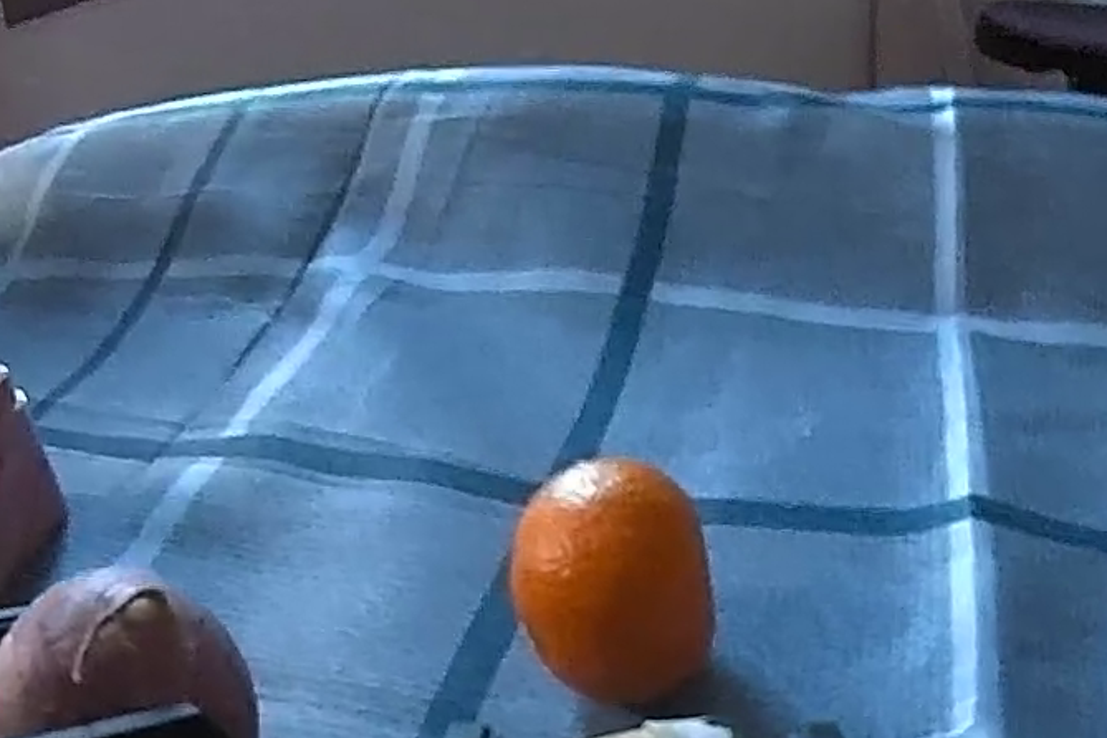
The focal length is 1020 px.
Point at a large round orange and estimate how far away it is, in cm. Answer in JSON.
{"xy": [604, 553], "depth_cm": 18.2}
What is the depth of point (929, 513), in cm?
23.9
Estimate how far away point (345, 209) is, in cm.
38.5
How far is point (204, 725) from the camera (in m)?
0.14
